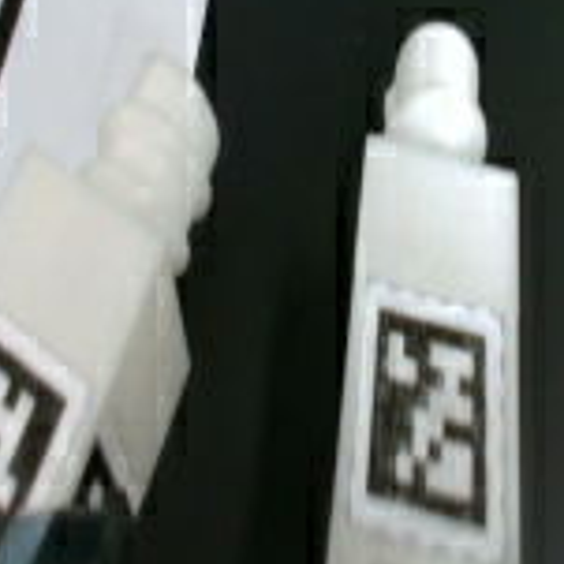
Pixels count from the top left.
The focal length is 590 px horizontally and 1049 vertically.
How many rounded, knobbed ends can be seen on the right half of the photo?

There is one rounded, knobbed end on the right half.

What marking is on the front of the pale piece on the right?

A black and white pixelated square marker

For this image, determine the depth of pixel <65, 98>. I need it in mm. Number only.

164

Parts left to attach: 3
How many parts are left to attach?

3 parts

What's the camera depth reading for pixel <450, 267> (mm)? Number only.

107

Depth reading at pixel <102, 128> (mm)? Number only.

130

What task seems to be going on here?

It looks like a robot or gripper is handling pale parts, perhaps for assembly.

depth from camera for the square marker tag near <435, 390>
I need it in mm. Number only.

100

